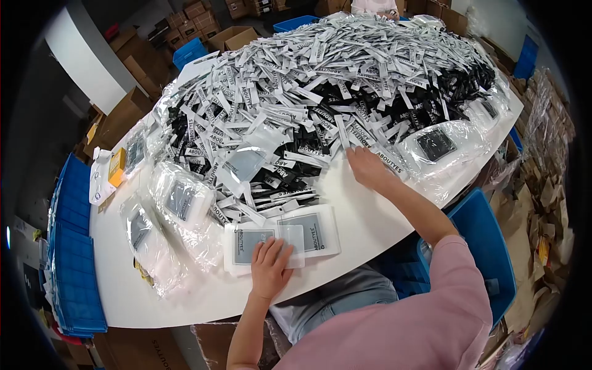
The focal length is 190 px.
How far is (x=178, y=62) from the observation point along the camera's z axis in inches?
64.55

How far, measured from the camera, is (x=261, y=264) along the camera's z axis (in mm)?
380

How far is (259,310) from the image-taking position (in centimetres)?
34.4

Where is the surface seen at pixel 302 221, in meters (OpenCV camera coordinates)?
(0.021, 0.088, 0.437)

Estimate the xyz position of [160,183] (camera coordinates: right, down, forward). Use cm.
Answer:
(-43.3, -0.2, 50.7)

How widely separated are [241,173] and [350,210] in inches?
11.29

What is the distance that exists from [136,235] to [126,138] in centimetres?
76.6

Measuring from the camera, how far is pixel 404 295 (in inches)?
25.41

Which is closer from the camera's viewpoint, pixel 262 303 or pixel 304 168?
pixel 262 303

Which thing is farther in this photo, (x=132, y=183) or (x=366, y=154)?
(x=132, y=183)

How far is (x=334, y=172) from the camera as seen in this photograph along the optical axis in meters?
0.501

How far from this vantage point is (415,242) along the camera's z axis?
18.49 inches

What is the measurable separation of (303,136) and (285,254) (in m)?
0.321

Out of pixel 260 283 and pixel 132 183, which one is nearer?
pixel 260 283

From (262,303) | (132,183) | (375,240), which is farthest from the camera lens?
(132,183)

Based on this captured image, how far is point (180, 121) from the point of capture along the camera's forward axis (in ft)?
1.831

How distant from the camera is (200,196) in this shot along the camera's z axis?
0.436 metres

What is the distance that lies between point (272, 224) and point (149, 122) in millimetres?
1050

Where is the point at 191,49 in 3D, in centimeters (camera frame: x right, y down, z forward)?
(-128.4, -170.0, 166.8)

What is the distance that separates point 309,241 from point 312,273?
0.078 m

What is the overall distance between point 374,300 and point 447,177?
0.386 meters

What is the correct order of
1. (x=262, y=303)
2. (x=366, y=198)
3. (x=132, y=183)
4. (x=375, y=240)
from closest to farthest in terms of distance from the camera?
(x=262, y=303), (x=375, y=240), (x=366, y=198), (x=132, y=183)

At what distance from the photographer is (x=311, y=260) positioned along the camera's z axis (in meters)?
0.416
